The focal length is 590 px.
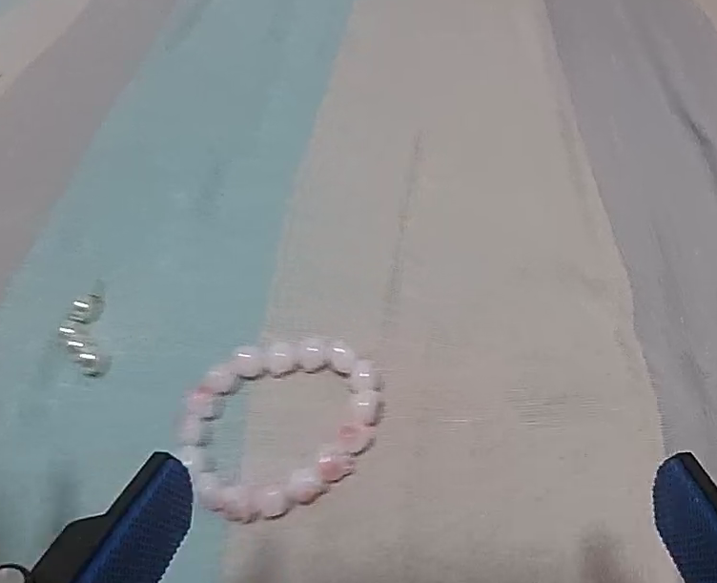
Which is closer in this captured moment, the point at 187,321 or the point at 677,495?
the point at 677,495

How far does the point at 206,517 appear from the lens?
0.612 ft

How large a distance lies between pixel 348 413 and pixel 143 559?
0.12m

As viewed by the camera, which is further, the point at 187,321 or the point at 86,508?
the point at 187,321

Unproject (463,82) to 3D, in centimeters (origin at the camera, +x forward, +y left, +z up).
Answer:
(32.4, -5.9, 12.2)

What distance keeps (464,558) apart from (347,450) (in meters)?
0.05

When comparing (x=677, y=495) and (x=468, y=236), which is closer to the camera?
(x=677, y=495)

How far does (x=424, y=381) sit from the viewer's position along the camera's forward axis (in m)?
0.21

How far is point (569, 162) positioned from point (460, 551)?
19.3 centimetres

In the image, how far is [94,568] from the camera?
0.245ft

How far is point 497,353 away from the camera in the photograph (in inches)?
8.39

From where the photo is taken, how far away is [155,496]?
98 mm

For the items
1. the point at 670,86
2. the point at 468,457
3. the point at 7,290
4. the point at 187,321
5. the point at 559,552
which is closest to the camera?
the point at 559,552

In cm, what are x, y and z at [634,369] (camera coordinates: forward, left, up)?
(20.1, -10.2, -2.9)

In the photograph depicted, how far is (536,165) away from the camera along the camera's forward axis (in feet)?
0.90

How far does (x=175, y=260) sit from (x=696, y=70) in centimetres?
33.4

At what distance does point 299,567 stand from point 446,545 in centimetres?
4.8

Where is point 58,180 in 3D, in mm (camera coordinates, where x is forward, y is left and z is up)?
(316, 181, 66)

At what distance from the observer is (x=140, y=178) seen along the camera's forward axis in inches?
11.96

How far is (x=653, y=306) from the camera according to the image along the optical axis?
0.22m

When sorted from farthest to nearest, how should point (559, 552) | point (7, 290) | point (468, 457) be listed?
point (7, 290) > point (468, 457) > point (559, 552)

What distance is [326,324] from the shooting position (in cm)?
23.0

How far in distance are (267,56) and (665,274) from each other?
0.925 ft
